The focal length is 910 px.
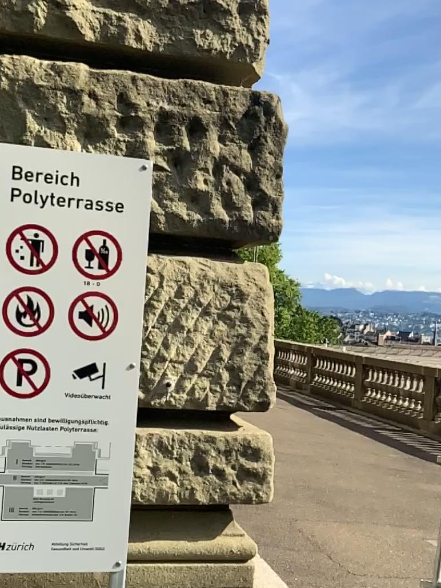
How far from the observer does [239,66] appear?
2651 millimetres

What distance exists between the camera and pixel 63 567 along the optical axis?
236 centimetres

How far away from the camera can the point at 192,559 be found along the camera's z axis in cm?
268

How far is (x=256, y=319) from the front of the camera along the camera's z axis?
9.21ft
